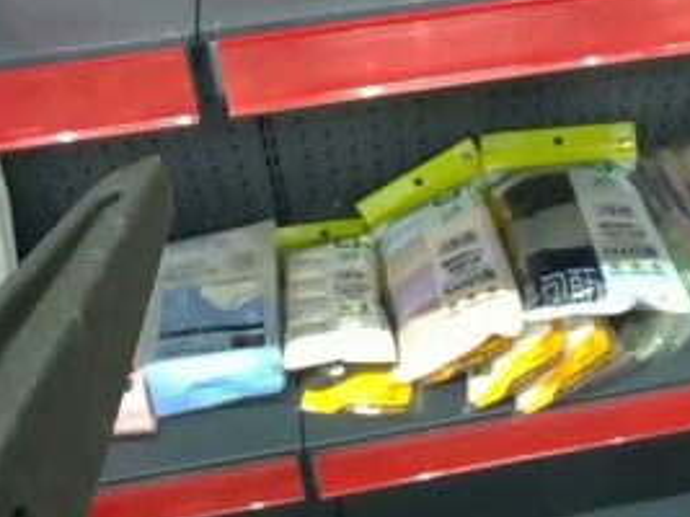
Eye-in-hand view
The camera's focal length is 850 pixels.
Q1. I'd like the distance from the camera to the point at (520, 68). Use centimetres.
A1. 45.3 cm or so.

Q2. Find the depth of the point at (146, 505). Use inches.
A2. The point at (146, 505) sits about 29.7 in away.

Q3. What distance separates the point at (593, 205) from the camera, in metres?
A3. Maybe 0.768 m.

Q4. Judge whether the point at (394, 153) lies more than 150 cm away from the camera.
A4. Nope.

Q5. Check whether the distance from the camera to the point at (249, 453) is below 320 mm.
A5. Nope.

